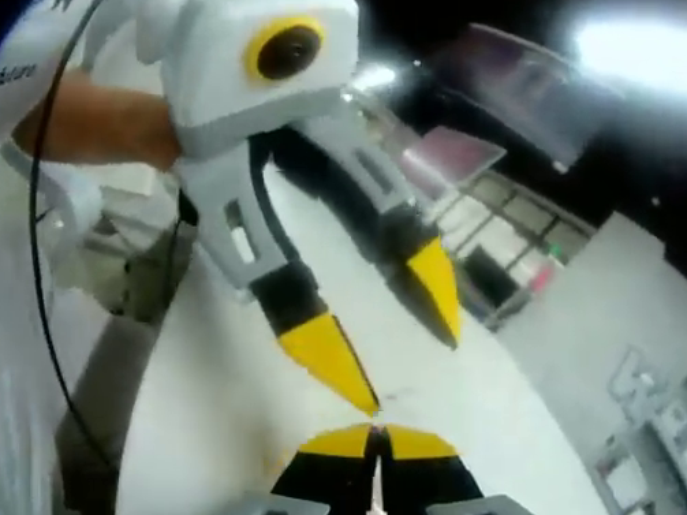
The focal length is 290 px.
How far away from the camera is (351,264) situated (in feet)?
1.256

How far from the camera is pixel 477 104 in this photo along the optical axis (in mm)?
638

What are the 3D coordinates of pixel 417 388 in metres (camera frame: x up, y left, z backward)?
(-0.118, -0.066, -0.238)

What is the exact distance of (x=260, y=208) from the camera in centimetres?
11.1

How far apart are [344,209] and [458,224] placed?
4.766m

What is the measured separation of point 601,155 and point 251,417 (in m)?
3.415

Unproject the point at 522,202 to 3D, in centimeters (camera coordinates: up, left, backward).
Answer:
(92.6, -271.8, -383.2)

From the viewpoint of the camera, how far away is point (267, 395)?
0.129m

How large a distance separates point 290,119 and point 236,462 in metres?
0.141

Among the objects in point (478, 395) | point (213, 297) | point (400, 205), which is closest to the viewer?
point (400, 205)

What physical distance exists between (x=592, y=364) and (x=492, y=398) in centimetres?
248.7

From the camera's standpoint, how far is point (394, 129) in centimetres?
430.8

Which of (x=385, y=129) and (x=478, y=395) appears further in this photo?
(x=385, y=129)

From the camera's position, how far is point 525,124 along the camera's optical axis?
55.0cm

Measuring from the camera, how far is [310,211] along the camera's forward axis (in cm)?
43.8

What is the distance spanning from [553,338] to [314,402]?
2849mm

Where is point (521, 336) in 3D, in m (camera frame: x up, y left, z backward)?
(-0.731, -1.709, -2.352)

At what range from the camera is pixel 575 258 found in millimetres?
2228

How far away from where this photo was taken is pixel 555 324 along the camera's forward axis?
2.152 m

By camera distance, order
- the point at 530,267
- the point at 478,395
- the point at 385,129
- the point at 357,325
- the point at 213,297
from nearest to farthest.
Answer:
the point at 213,297, the point at 357,325, the point at 478,395, the point at 530,267, the point at 385,129

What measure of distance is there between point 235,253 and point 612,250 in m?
3.257

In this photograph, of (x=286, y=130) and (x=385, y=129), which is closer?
(x=286, y=130)
